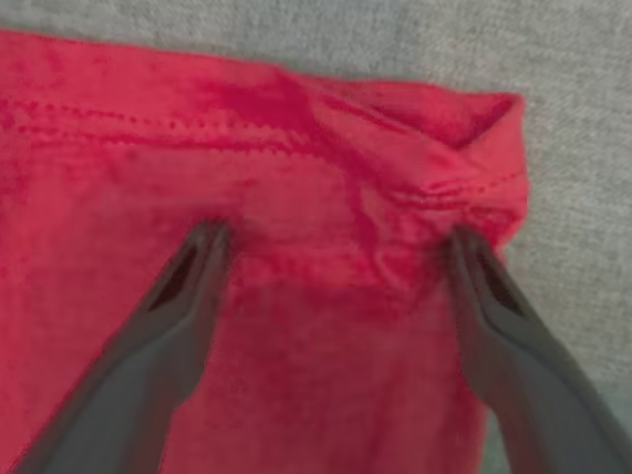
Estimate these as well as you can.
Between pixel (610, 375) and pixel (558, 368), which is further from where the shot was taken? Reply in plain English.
The more distant is pixel (610, 375).

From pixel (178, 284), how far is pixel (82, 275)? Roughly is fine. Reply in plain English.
Estimated: 3 centimetres.

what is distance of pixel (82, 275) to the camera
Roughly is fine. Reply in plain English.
The camera is 11 centimetres from pixel (82, 275).

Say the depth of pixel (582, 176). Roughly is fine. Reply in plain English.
Depth: 10 centimetres.

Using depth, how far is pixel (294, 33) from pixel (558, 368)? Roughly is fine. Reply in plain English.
Just about 8 centimetres.

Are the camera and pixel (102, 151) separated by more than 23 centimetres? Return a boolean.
false

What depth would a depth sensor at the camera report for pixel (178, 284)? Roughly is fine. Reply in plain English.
Approximately 10 centimetres.

